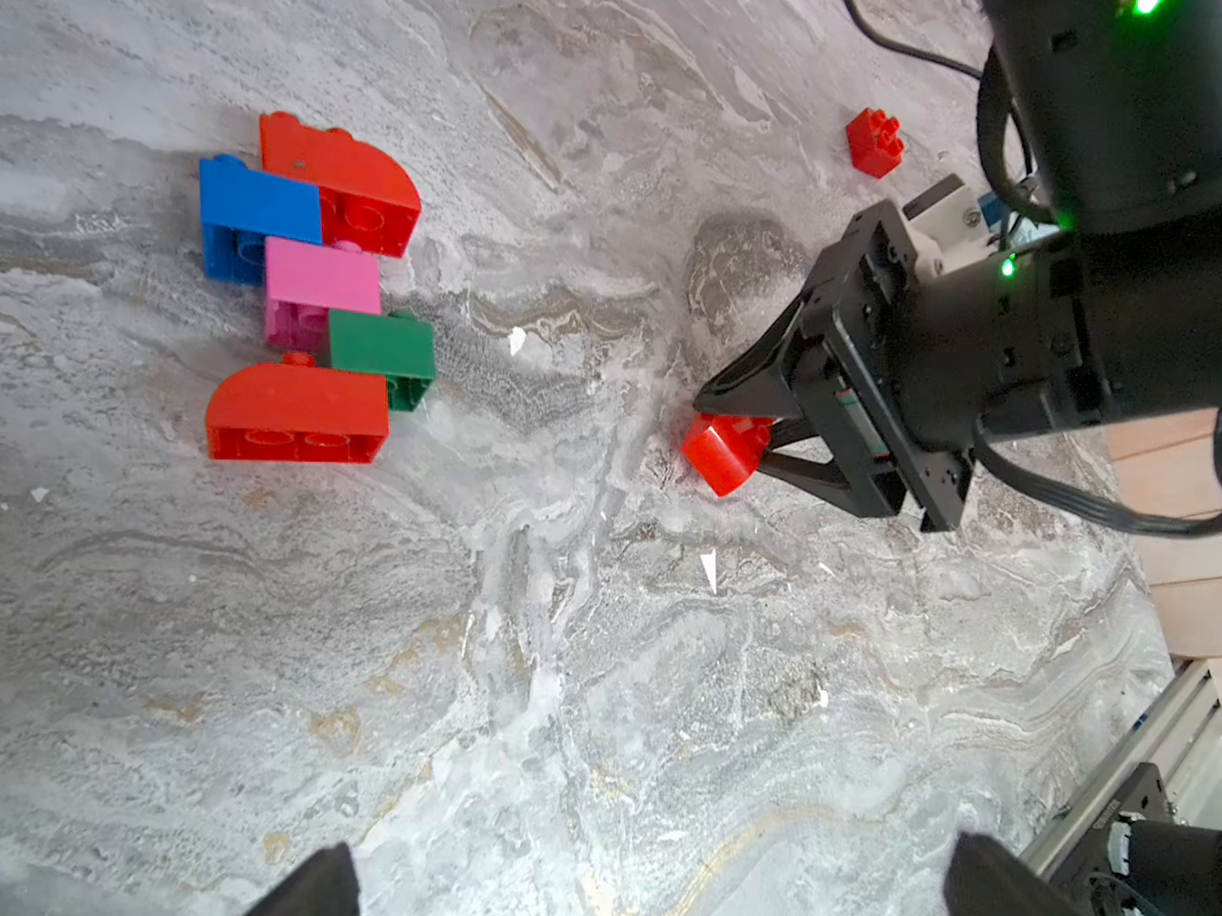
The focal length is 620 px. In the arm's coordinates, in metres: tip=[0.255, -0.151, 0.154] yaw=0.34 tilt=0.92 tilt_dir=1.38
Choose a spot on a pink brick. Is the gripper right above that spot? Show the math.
Pink brick: pixel (318, 280)
Spot straight below the gripper: (428, 786)
Error right in the picture ≈ -0.054 m
Error up in the picture ≈ 0.143 m
Picture right, in the arm's axes = (cos(yaw), sin(yaw)) = (cos(0.34), sin(0.34)) = (0.943, 0.333)
Picture up, in the arm's axes = (-sin(yaw), cos(yaw)) = (-0.333, 0.943)
Move = error right * picture right + error up * picture up = -0.054 * (0.943, 0.333) + 0.143 * (-0.333, 0.943) = (-0.099, 0.117) m
Target = tip + move = (0.255, -0.151) + (-0.099, 0.117) = (0.156, -0.034) m
Length of the move = sqrt((-0.099)^2 + 0.117^2) = 0.153 m
Lined up (within 0.02 m)? 0.153 >= 0.02, so no
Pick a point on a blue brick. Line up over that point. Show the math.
Blue brick: pixel (252, 203)
Spot straight below the gripper: (428, 786)
Error right in the picture ≈ -0.074 m
Error up in the picture ≈ 0.160 m
Picture right, in the arm's axes = (cos(yaw), sin(yaw)) = (cos(0.34), sin(0.34)) = (0.943, 0.333)
Picture up, in the arm's axes = (-sin(yaw), cos(yaw)) = (-0.333, 0.943)
Move = error right * picture right + error up * picture up = -0.074 * (0.943, 0.333) + 0.160 * (-0.333, 0.943) = (-0.123, 0.126) m
Target = tip + move = (0.255, -0.151) + (-0.123, 0.126) = (0.132, -0.025) m
Length of the move = sqrt((-0.123)^2 + 0.126^2) = 0.176 m
Lined up to begin with (within 0.02 m)? 0.176 >= 0.02, so no
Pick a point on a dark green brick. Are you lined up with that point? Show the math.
Dark green brick: pixel (373, 344)
Spot straight below the gripper: (428, 786)
Error right in the picture ≈ -0.037 m
Error up in the picture ≈ 0.127 m
Picture right, in the arm's axes = (cos(yaw), sin(yaw)) = (cos(0.34), sin(0.34)) = (0.943, 0.333)
Picture up, in the arm's axes = (-sin(yaw), cos(yaw)) = (-0.333, 0.943)
Move = error right * picture right + error up * picture up = -0.037 * (0.943, 0.333) + 0.127 * (-0.333, 0.943) = (-0.077, 0.107) m
Target = tip + move = (0.255, -0.151) + (-0.077, 0.107) = (0.178, -0.044) m
Length of the move = sqrt((-0.077)^2 + 0.107^2) = 0.132 m
Lined up (within 0.02 m)? 0.132 >= 0.02, so no
